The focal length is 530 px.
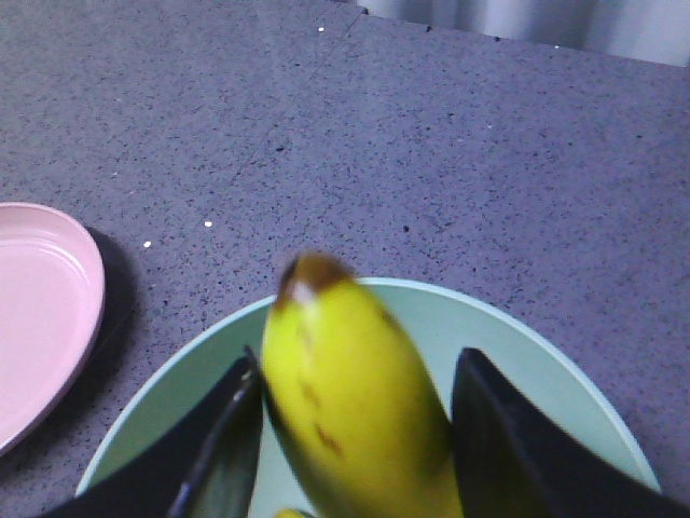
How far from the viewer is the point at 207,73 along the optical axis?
1.599ft

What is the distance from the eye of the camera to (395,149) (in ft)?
1.31

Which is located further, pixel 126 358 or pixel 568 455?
pixel 126 358

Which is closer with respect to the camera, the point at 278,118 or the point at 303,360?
the point at 303,360

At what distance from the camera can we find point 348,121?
1.399 ft

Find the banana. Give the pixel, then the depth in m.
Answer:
[345, 410], 0.095 m

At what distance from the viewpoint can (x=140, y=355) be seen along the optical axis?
31.9 centimetres

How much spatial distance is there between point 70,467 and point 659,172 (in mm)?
401

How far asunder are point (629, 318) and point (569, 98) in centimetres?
19.2

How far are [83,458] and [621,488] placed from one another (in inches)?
11.50

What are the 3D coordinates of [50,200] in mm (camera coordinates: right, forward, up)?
(-230, 410, 37)

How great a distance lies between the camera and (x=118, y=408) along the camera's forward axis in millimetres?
300

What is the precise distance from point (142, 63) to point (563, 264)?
16.61 inches

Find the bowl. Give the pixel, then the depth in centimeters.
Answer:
(518, 355), 20.6 centimeters

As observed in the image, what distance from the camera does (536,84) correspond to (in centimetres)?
42.7

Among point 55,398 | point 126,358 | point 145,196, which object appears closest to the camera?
point 55,398

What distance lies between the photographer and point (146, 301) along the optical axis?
342 mm

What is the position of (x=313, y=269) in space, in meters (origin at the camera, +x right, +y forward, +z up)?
(-0.007, 0.106, -0.004)

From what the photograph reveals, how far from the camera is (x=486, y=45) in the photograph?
1.523 ft
